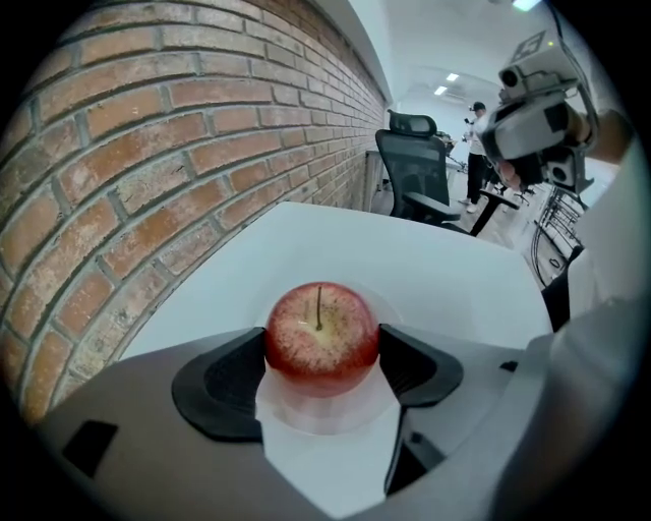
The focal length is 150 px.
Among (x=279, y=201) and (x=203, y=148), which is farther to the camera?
(x=279, y=201)

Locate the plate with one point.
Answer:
(327, 415)

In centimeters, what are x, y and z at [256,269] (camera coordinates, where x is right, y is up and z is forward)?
(-10.2, -1.7, 22.2)

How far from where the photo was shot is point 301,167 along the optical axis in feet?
1.427

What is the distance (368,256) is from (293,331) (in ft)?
0.576

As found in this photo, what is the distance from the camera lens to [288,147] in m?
0.356

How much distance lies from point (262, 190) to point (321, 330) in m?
0.350

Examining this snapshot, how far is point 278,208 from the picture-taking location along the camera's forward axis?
362mm

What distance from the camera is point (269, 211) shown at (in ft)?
1.162

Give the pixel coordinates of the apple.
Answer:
[321,335]

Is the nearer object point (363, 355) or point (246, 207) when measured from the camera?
point (363, 355)

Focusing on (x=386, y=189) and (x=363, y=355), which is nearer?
(x=363, y=355)

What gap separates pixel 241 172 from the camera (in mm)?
262

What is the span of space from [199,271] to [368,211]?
1575 millimetres

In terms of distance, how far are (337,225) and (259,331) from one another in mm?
243

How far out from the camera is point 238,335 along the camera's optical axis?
0.212ft

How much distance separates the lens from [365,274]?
20.0 cm

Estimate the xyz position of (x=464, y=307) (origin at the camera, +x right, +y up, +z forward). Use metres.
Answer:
(0.174, -0.062, 0.146)

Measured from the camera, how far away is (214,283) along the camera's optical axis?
0.204 meters
